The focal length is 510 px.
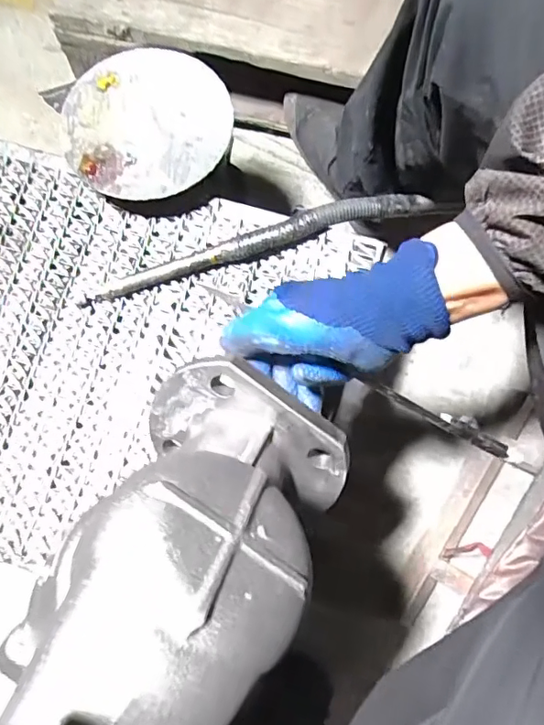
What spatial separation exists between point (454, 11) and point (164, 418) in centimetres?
33.0

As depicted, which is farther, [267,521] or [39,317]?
[39,317]

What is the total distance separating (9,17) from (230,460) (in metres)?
0.86

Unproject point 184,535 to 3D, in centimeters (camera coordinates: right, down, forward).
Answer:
(-4.1, 8.1, 23.9)

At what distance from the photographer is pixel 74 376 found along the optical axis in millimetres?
488

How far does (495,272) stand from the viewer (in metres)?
0.28

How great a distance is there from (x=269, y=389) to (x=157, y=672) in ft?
0.63

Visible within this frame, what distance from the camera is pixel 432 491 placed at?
0.64 metres

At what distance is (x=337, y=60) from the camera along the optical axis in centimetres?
61.8

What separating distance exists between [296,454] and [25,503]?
0.861ft

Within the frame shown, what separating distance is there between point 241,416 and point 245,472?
78 millimetres

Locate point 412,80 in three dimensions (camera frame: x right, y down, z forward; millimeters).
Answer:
(106, -213, 385)

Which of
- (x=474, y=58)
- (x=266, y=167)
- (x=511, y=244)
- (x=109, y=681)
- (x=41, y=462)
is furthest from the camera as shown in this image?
(x=266, y=167)

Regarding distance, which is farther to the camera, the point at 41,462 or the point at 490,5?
the point at 41,462

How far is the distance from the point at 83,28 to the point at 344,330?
23.05 inches

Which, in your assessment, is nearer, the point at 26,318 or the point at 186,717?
the point at 186,717

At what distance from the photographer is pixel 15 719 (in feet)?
0.68

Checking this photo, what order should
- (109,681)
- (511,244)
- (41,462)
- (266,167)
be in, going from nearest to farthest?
(109,681) → (511,244) → (41,462) → (266,167)

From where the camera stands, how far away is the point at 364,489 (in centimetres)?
65.3

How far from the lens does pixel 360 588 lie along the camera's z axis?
62.1cm

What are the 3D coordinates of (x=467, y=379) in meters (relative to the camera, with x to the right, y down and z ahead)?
(0.257, 0.022, 0.674)

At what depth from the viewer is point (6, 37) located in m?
0.80

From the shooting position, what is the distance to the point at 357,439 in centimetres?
65.7
